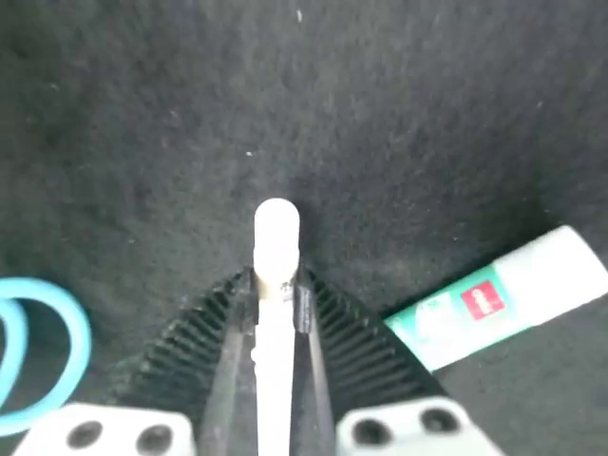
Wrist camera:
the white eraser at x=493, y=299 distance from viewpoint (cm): 11.8
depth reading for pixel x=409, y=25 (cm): 9.7
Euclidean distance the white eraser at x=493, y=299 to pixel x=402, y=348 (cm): 3.9
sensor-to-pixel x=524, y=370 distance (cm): 15.0
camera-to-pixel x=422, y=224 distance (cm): 12.3
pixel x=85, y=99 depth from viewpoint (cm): 11.1
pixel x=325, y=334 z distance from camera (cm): 10.2
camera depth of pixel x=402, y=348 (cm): 9.6
